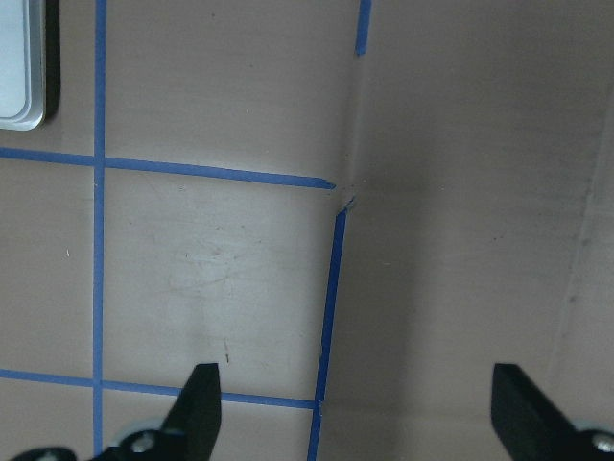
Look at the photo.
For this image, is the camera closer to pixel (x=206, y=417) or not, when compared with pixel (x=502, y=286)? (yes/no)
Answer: Yes
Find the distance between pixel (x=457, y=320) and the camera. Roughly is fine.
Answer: ~47 centimeters
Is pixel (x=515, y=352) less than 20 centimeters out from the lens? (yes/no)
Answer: No
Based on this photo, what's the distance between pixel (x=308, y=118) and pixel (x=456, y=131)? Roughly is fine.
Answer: ~14 centimeters
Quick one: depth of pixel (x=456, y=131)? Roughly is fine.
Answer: ~42 centimeters
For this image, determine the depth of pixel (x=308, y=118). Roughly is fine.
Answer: ~42 centimeters
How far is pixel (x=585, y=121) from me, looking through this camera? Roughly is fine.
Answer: ~42 centimeters
